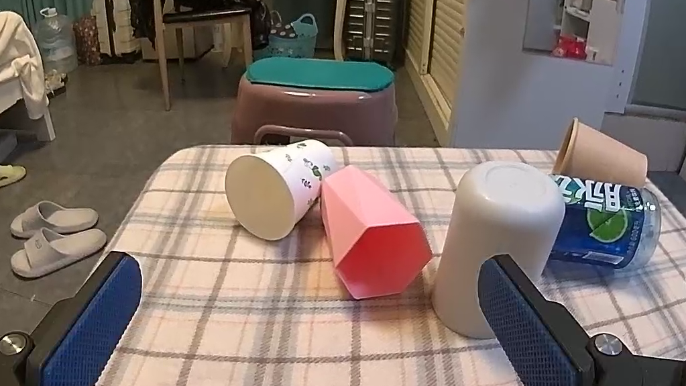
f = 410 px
would the white patterned paper cup at [277, 194] travel farther from the camera or closer to it on its way to the teal cushion at [320, 74]? farther
Express, in the camera's frame, the shift needed to bring the white patterned paper cup at [277, 194] to the location of the pink faceted cup at [368, 241]: left/right, up/down, forward/back. (in centimeters) Use signs: + is right and up and forward. (6.0, -2.3, -5.6)
Is the white patterned paper cup at [277, 194] more than 4 centimetres in width? yes
Please state whether the teal cushion at [320, 74] is down or up from the white patterned paper cup at [277, 194] in the image frame. up
